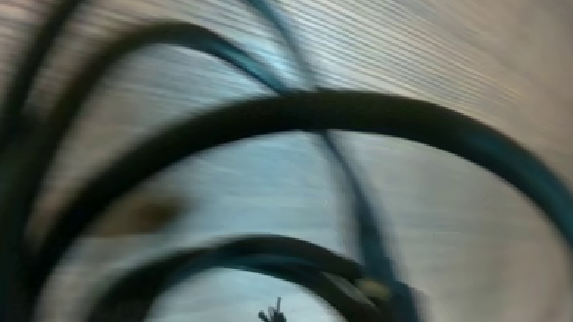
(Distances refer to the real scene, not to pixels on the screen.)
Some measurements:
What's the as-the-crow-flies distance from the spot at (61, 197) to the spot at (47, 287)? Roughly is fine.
4 cm.
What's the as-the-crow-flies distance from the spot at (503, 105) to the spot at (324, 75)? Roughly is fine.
20 cm.
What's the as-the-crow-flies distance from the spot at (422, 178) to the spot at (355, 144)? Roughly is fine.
9 cm.
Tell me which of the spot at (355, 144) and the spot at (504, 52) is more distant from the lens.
The spot at (504, 52).
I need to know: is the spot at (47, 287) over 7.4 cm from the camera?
Yes.
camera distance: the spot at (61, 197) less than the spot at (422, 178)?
Yes.
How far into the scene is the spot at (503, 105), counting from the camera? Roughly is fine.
38 cm.
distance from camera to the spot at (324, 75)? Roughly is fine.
24 cm.
